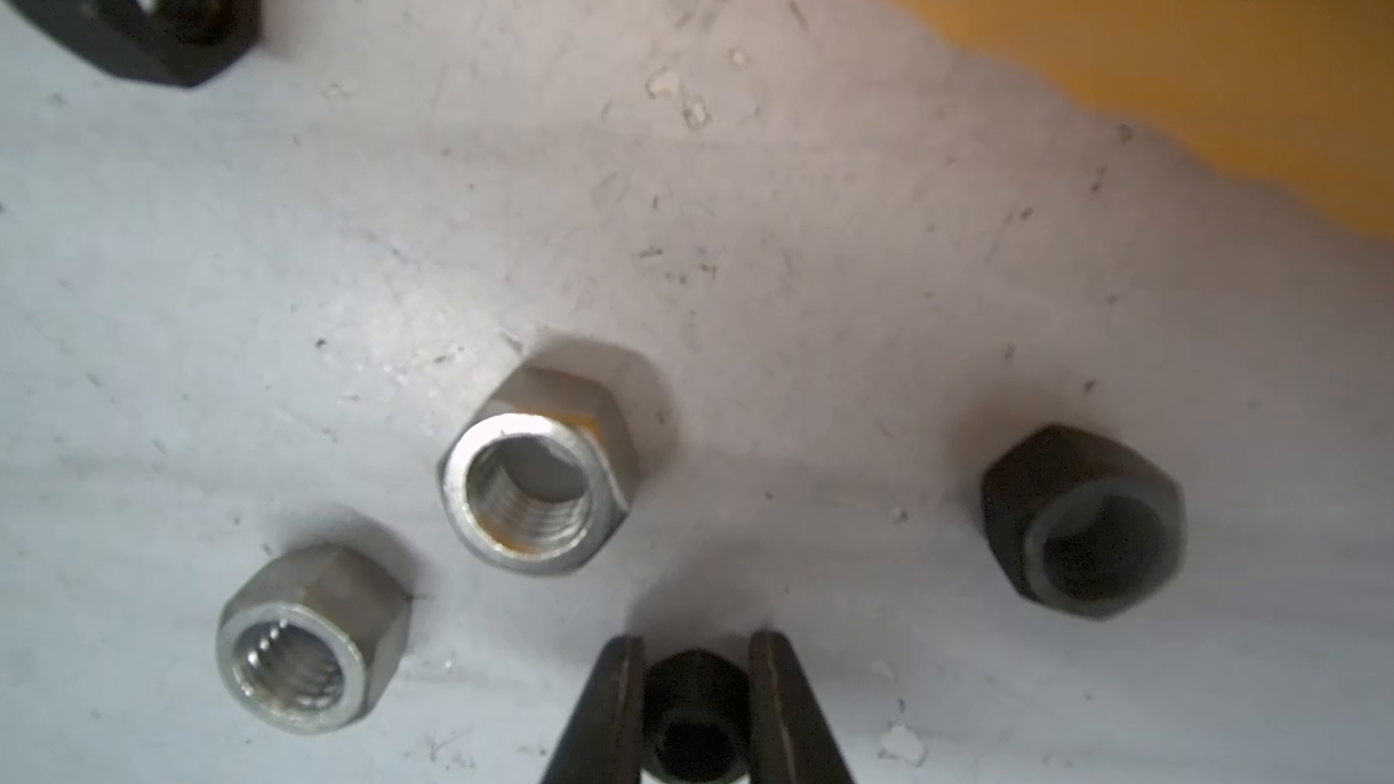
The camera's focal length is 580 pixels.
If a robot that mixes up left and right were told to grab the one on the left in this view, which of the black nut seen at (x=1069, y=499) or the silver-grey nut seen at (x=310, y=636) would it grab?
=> the black nut
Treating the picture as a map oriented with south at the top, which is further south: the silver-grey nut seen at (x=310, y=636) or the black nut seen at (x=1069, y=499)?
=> the black nut
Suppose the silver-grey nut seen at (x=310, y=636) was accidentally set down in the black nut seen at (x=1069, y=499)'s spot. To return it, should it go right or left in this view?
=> left
